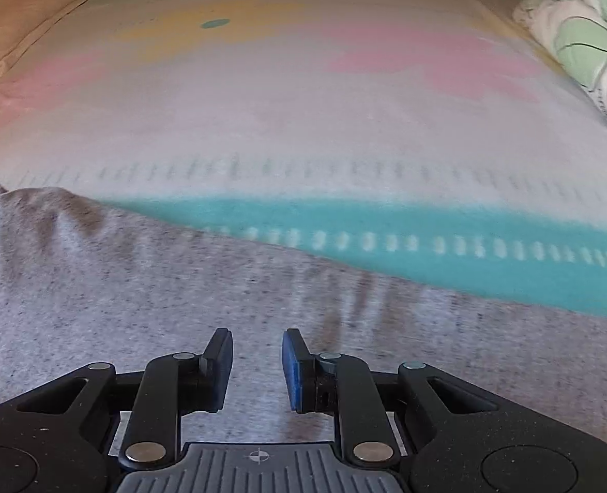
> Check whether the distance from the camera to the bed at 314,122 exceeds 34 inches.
no
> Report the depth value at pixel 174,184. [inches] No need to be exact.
about 13 inches
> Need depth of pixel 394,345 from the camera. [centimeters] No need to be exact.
about 23 centimeters
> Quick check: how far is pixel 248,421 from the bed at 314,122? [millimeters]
about 284 millimeters
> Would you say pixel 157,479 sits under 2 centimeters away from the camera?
no
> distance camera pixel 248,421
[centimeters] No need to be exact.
about 20 centimeters
